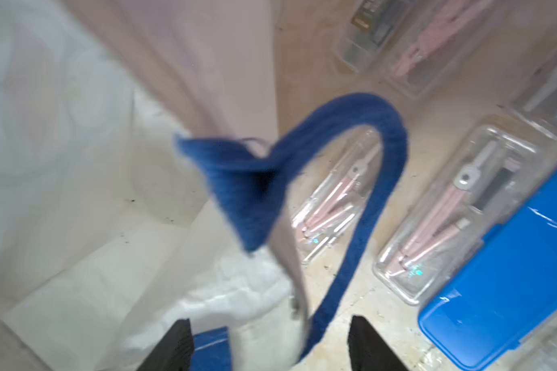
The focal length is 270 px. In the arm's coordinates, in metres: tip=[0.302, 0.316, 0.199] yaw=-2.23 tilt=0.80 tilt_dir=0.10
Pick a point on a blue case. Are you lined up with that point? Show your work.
Blue case: at (545, 247)
Spot straight below the gripper: (382, 261)
Error right in the picture ≈ 0.104 m
Error up in the picture ≈ 0.021 m
Picture right, in the arm's axes = (cos(yaw), sin(yaw)) = (cos(-2.23), sin(-2.23)) = (-0.612, -0.790)
Picture up, in the arm's axes = (-sin(yaw), cos(yaw)) = (0.790, -0.612)
Move = error right * picture right + error up * picture up = 0.104 * (-0.612, -0.790) + 0.021 * (0.790, -0.612) = (-0.047, -0.095) m
Target = tip + move = (0.302, 0.316) + (-0.047, -0.095) = (0.255, 0.221) m
Length of the move = sqrt((-0.047)^2 + (-0.095)^2) = 0.106 m
Lined up (within 0.02 m)? 0.106 >= 0.02, so no
